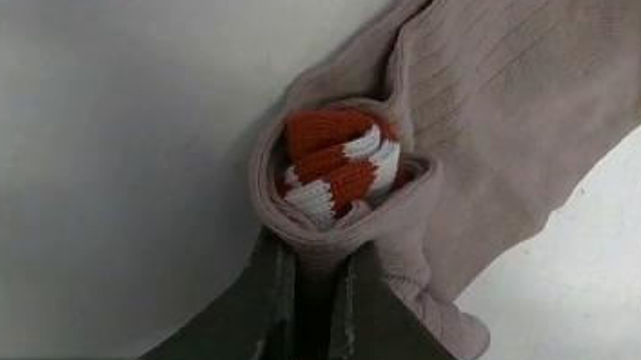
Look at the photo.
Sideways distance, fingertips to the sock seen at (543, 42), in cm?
5.1 cm to the right or so.
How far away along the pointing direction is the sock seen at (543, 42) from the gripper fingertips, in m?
0.051 m forward.
